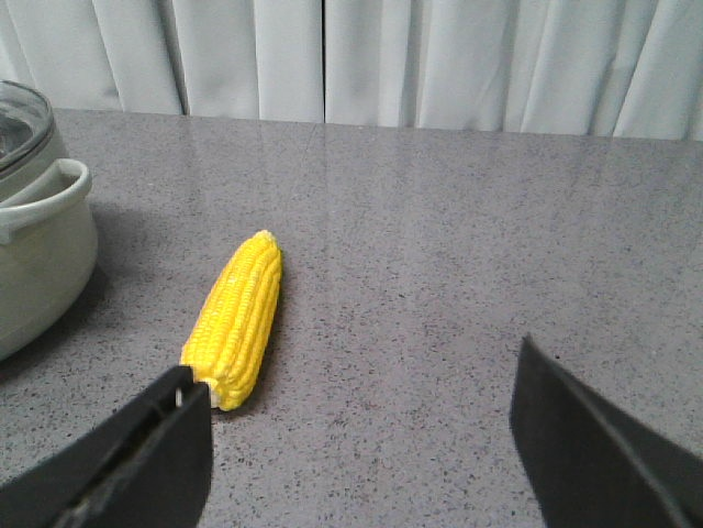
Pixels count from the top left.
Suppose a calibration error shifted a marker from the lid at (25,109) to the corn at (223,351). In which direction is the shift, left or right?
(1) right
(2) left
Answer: (1) right
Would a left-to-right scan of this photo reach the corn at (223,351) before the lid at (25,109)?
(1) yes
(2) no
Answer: (2) no
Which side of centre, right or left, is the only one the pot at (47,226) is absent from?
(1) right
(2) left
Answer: (1) right
